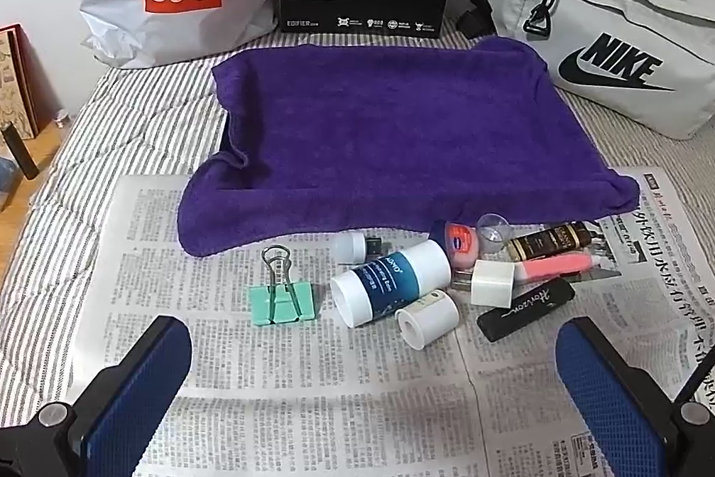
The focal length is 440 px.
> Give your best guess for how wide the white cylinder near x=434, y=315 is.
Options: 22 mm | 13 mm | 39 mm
39 mm
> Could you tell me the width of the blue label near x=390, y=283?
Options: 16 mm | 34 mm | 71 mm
34 mm
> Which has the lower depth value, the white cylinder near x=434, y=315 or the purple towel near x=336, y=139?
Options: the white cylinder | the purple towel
the white cylinder
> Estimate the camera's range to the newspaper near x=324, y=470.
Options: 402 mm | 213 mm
213 mm
